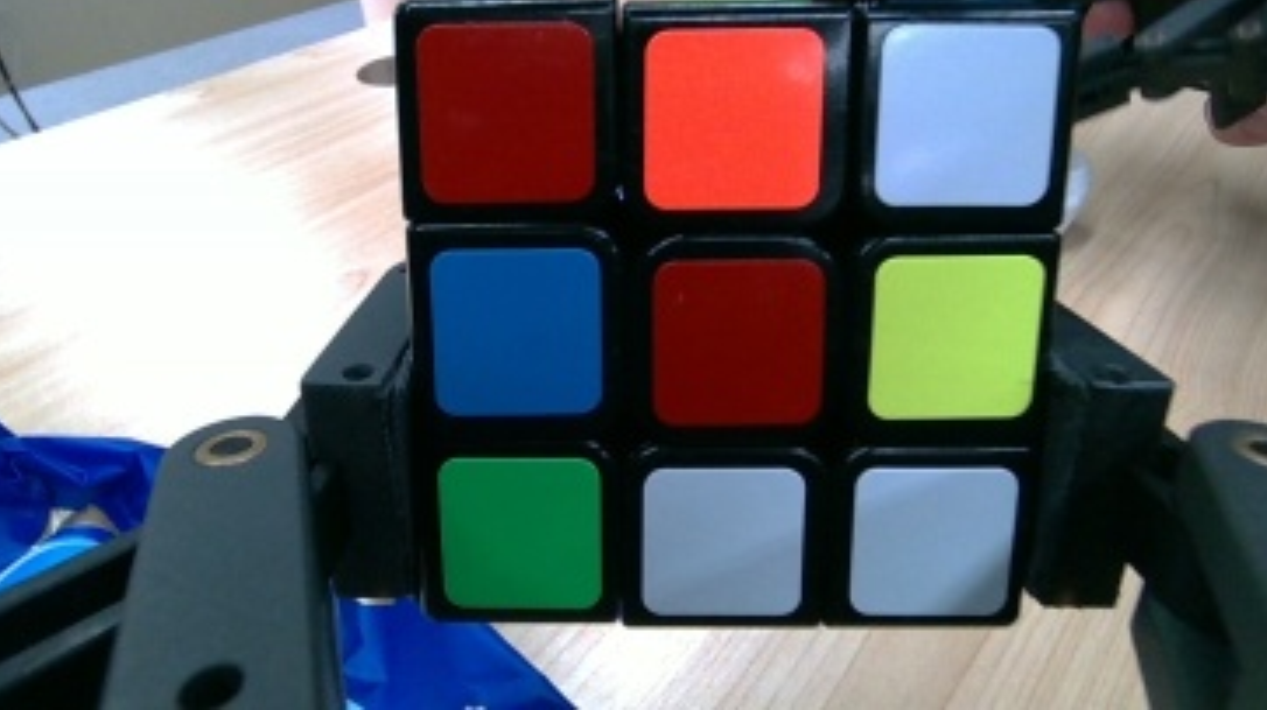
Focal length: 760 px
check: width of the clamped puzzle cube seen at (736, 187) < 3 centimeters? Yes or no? No
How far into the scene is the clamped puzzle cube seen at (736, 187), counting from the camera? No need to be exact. 7 centimeters
